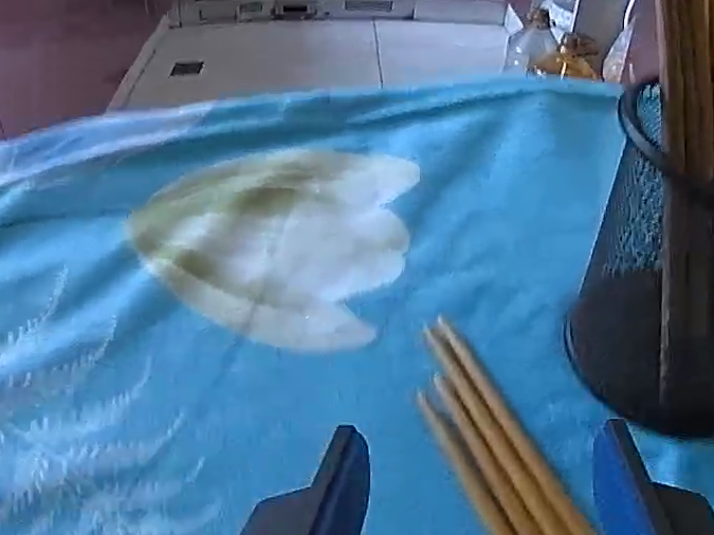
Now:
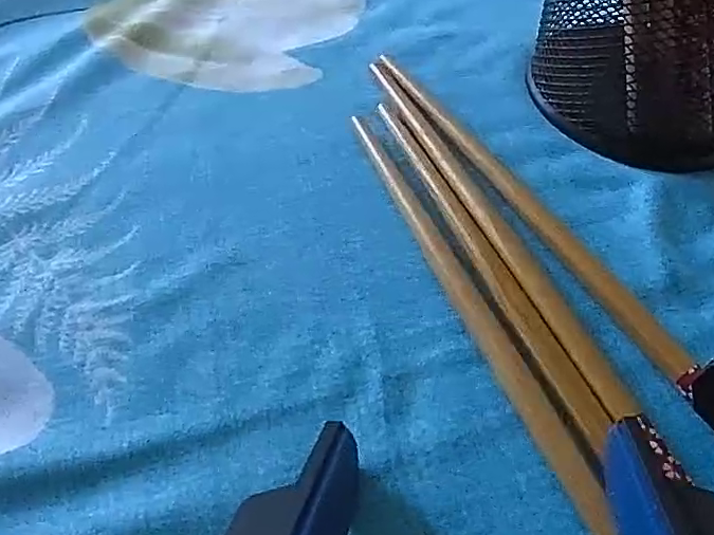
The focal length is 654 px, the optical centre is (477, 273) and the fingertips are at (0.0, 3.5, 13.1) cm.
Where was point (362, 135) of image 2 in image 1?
[423, 408]
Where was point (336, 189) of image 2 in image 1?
[403, 472]
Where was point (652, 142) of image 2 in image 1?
[678, 414]
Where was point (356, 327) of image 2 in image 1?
out of view
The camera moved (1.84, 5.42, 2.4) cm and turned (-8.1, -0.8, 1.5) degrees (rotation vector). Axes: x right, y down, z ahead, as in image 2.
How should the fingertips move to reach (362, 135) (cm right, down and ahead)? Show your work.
Same point in image 1: (423, 408)
Lens distortion: small
Corrected for the turn = (423, 408) rotated by (8.1, 0.8, -1.5) degrees = (435, 315)
Disparity in y = 315 − 135 = 180 px
Pixels from centre = 315 − 273 = 42 px
Depth = (focal length × move down − pixels from centre × move ahead) ÷ disparity = (654 × 5.42 − 42 × 2.4) ÷ 180 = (3544.68 − 100.8) ÷ 180 = 3443.88 ÷ 180 = 19.1 cm
Right of the camera ≈ -3.5 cm
Down from the camera ≈ -4.1 cm
Offset = (right, down, depth) − fingertips = (-3.5, -4.1, 19.1) − (0.0, 3.5, 13.1) = (-3.5, -7.6, 6.0) cm
Would the fingertips close on that exact spot? no
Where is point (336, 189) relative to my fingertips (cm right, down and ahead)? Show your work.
Same point in image 1: (403, 472)
Lens distortion: small
Corrected for the turn = (403, 472) rotated by (8.1, 0.8, -1.5) degrees = (418, 376)
Disparity in y = 376 − 189 = 187 px
Pixels from centre = 376 − 273 = 103 px
Depth = (focal length × move down − pixels from centre × move ahead) ÷ disparity = (654 × 5.42 − 103 × 2.4) ÷ 187 = (3544.68 − 247.2) ÷ 187 = 3297.48 ÷ 187 = 17.6 cm
Right of the camera = (x − centre x) × depth ÷ focal length = (336 − 477) × 17.6 ÷ 654 = -3.8 cm
Down from the camera = (y − centre y) × depth ÷ focal length = (189 − 273) × 17.6 ÷ 654 = -2.3 cm
Offset = (right, down, depth) − fingertips = (-3.8, -2.3, 17.6) − (0.0, 3.5, 13.1) = (-3.8, -5.8, 4.5) cm
Would the fingertips close on that exact spot? no
